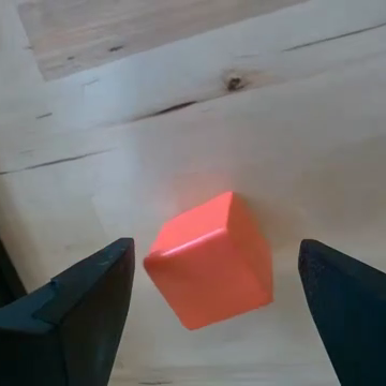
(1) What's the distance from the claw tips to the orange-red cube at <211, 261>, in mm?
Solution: 10 mm.
